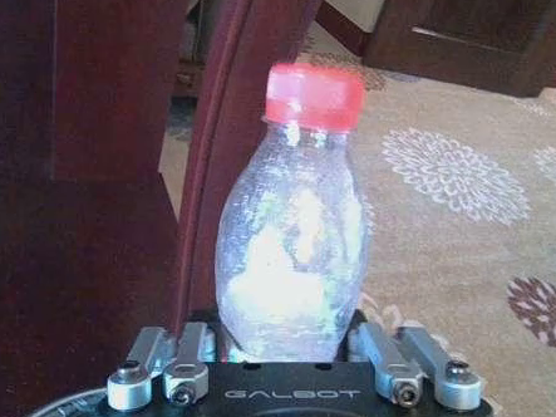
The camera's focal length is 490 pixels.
Q: Range to the curved table leg at (x=257, y=78)?
A: 0.413 m.
Q: Range to point (x=515, y=212)?
A: 1.329 m.
Q: Range to point (x=101, y=15)?
A: 0.674 m.
